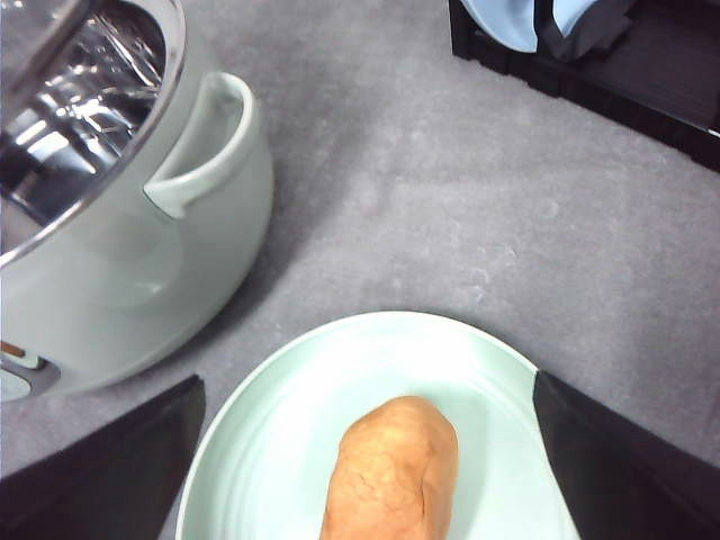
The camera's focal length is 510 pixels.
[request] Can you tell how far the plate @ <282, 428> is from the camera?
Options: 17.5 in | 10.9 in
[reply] 10.9 in
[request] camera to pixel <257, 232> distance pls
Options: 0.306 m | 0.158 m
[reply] 0.306 m
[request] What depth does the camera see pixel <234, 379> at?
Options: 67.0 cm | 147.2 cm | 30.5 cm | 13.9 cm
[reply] 30.5 cm
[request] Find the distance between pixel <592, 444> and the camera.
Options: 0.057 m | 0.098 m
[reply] 0.098 m
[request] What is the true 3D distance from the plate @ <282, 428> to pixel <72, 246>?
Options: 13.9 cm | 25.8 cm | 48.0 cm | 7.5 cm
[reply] 13.9 cm
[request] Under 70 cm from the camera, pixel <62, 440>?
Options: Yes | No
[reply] Yes
